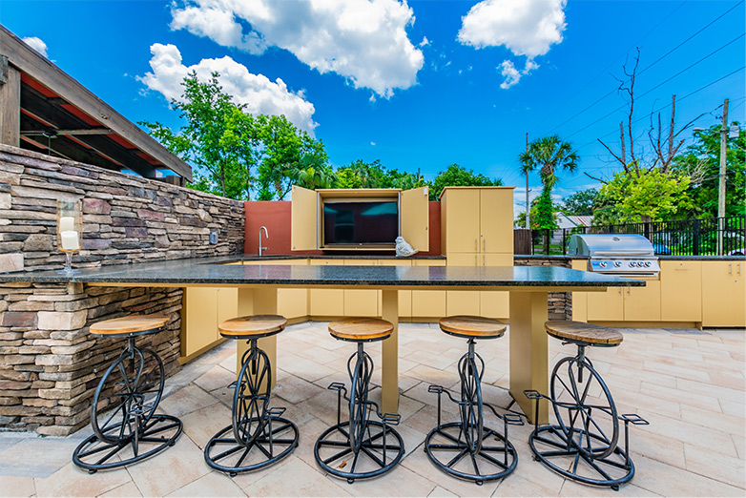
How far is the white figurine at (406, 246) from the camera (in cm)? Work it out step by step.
Edge pixels: (395, 249), (418, 249)
Real size ~ 33.9 cm
Size in pixels = 418 - 395 = 23 px
Focal length ~ 280 px
Distance = focal length * real size / size in pixels = 280 * 33.9 / 23 = 412.7 cm
